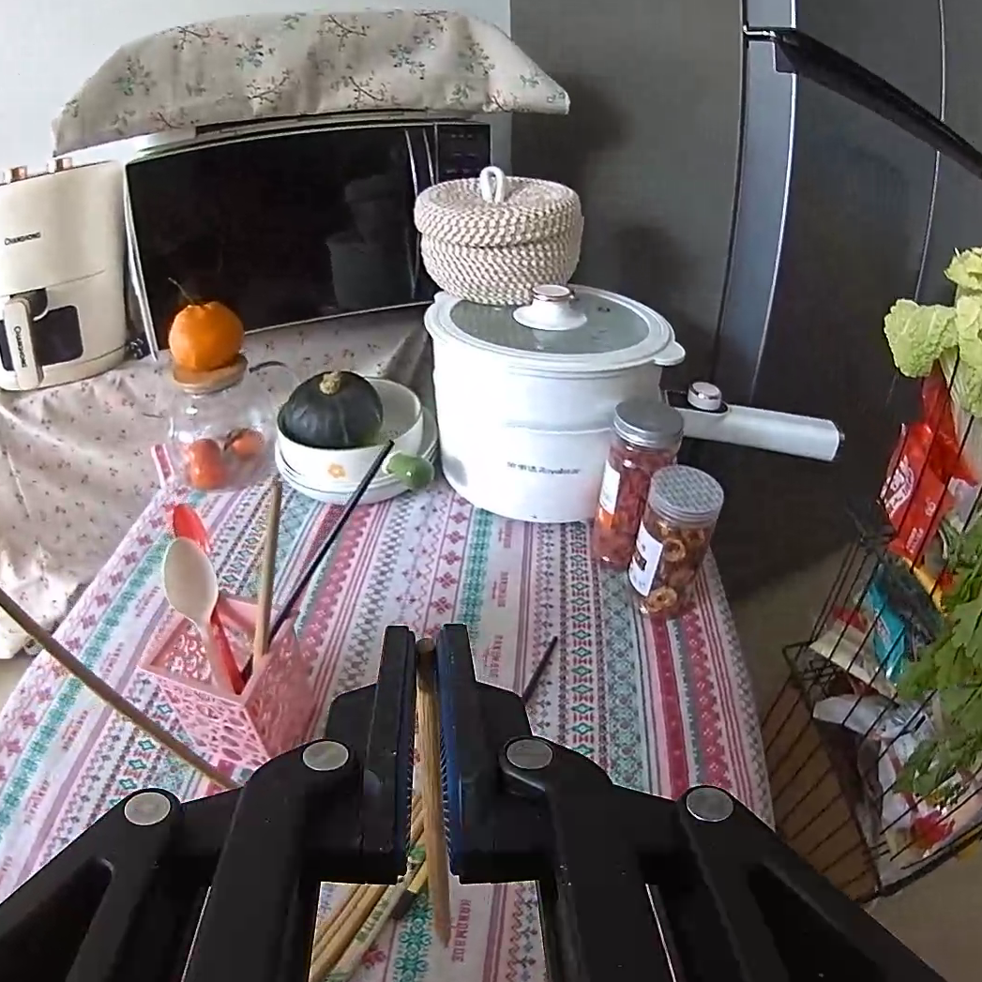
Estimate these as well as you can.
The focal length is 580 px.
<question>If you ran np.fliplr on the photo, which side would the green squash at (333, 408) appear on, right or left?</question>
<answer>Right.</answer>
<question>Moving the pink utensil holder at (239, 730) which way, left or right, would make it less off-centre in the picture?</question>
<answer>Right.</answer>
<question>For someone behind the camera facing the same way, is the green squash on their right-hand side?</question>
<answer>No.</answer>
